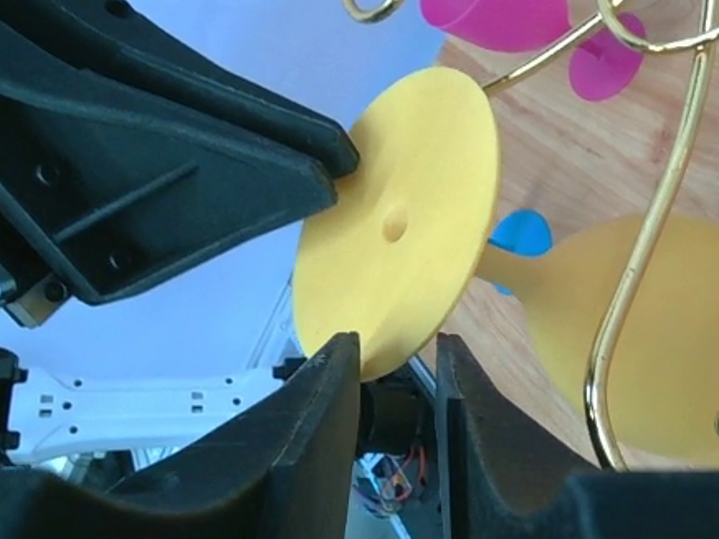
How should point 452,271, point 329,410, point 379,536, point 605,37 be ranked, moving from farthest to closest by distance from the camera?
point 379,536 → point 605,37 → point 452,271 → point 329,410

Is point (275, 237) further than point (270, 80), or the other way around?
point (275, 237)

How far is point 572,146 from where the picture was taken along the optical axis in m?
0.573

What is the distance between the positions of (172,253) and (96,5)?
0.072m

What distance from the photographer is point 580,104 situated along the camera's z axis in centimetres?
57.4

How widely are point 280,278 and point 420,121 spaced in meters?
0.760

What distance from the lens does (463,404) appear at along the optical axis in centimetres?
10.1

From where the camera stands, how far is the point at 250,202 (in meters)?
0.183

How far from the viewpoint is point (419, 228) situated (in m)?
0.155

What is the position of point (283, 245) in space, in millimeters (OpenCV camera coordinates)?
(-91, -30, 890)

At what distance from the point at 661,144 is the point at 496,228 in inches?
6.59

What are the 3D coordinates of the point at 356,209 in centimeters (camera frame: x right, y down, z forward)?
(0.0, -1.5, 17.8)

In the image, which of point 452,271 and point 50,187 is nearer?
point 452,271

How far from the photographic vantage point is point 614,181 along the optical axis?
532mm

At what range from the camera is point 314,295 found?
185mm

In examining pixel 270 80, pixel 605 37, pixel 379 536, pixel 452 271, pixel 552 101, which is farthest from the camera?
pixel 270 80

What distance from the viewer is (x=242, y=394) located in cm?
57.0

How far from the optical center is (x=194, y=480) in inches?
2.98

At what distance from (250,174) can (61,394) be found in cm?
41.9

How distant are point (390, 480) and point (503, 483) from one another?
623 mm

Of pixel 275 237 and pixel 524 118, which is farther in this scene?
pixel 275 237

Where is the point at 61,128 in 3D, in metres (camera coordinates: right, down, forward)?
(-0.077, -0.037, 0.192)

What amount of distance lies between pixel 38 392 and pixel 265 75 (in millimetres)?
394
